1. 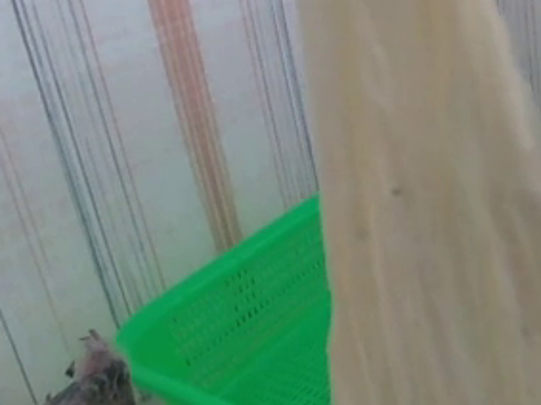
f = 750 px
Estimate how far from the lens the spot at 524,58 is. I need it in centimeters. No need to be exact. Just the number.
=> 79
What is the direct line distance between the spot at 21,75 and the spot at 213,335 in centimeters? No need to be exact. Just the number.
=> 26
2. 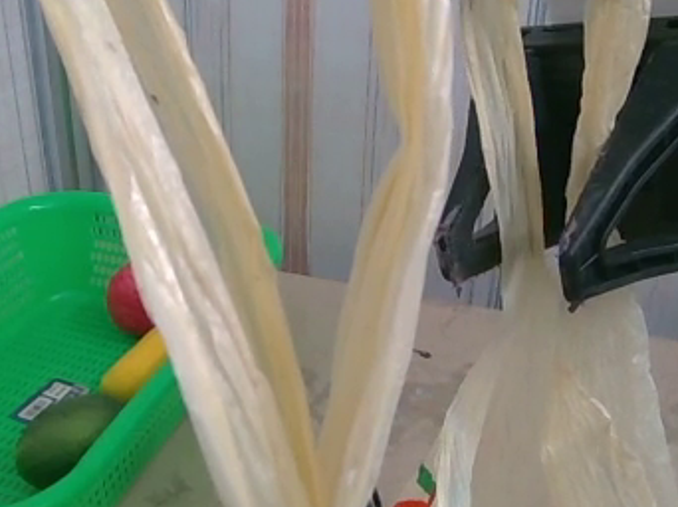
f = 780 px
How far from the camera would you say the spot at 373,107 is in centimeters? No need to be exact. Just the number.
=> 76
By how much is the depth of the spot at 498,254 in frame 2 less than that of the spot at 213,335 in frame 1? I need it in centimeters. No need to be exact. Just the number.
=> 43
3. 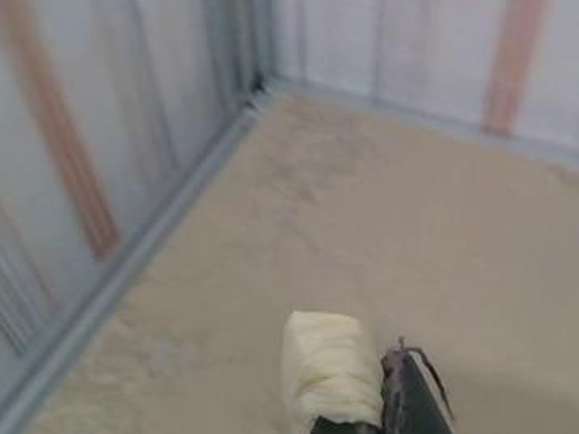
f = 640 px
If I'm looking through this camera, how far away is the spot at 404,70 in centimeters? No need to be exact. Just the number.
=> 66
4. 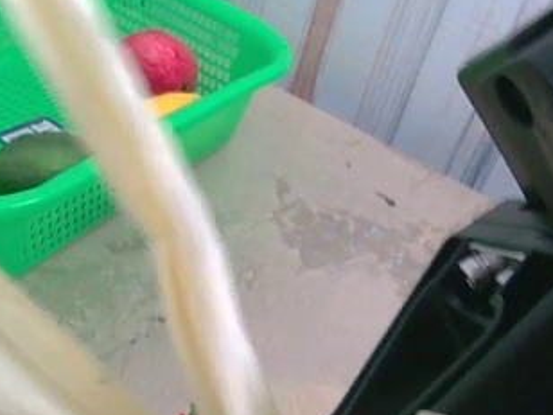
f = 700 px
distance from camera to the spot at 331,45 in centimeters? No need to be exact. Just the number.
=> 80
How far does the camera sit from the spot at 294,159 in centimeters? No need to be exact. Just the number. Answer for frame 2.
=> 80
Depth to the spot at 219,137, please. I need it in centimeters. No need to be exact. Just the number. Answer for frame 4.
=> 62
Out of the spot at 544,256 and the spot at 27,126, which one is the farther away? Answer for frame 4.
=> spot at 27,126
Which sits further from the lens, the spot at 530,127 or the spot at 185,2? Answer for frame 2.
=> spot at 185,2
